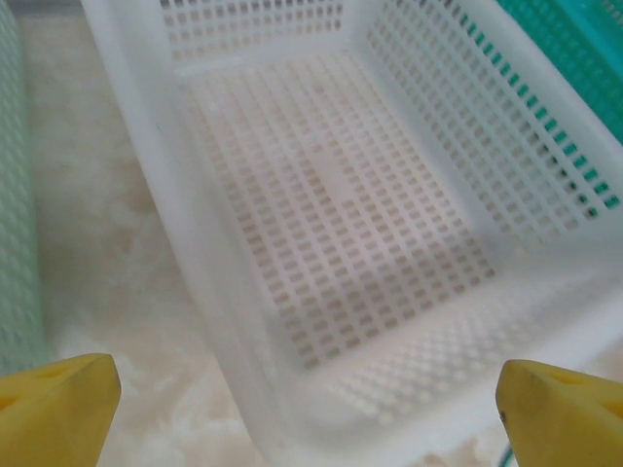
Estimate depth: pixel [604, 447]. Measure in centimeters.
Looks like 6.3 centimeters.
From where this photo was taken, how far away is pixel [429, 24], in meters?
It's roughly 0.314 meters from the lens.
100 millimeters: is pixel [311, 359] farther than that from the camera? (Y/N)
Y
